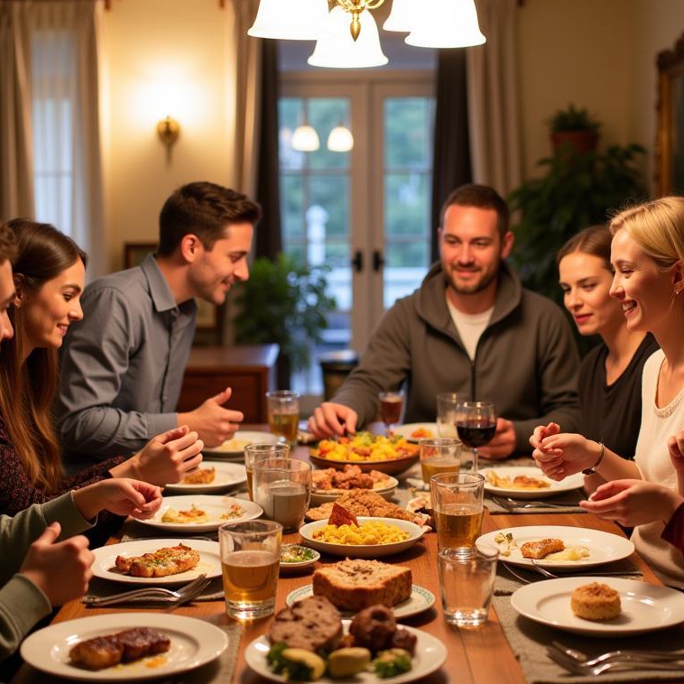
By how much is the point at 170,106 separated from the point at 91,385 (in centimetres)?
418

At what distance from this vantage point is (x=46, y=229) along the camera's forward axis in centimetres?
237

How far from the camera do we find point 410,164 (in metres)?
7.33

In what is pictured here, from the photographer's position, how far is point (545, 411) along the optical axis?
10.9ft

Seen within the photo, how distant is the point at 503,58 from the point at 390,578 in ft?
18.4

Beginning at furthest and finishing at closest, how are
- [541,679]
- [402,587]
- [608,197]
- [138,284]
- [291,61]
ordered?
[291,61] > [608,197] > [138,284] > [402,587] > [541,679]

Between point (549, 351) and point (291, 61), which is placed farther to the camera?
point (291, 61)

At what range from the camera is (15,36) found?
259 inches

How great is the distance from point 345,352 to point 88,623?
5.82m

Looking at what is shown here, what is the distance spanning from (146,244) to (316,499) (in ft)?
16.0

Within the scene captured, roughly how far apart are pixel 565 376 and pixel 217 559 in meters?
1.83

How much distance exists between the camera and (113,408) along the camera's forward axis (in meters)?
2.92

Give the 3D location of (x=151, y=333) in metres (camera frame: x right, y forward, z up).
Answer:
(-0.58, 3.09, 0.03)

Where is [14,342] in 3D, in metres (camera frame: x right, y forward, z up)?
(-0.72, 2.26, 0.00)

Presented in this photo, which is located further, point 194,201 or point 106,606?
point 194,201

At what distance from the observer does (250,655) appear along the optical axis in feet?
4.25

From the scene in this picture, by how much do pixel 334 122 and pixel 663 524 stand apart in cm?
574

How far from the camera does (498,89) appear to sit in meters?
6.59

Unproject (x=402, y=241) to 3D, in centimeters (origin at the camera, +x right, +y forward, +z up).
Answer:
(43, 733, 72)

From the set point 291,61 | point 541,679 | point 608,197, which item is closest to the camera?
point 541,679

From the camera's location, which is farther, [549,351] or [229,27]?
[229,27]

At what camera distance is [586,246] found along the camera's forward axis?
291cm

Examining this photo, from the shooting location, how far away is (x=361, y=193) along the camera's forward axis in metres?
7.32
